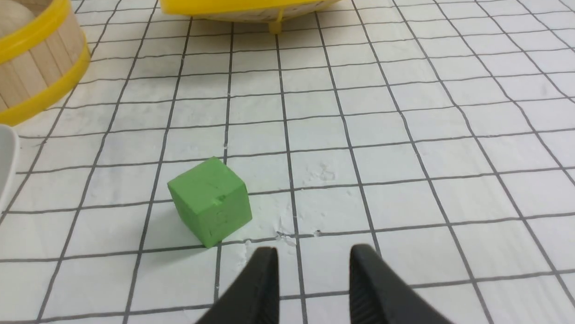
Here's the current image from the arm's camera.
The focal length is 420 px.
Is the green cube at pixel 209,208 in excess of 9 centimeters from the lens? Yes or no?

Yes.

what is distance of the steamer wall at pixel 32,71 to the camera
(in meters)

About 0.324 meters.

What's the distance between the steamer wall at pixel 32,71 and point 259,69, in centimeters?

About 17.9 centimeters.

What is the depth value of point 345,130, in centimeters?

About 31.2 centimeters.

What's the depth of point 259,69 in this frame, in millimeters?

About 378 millimeters.

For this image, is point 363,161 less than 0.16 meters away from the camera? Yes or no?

No.

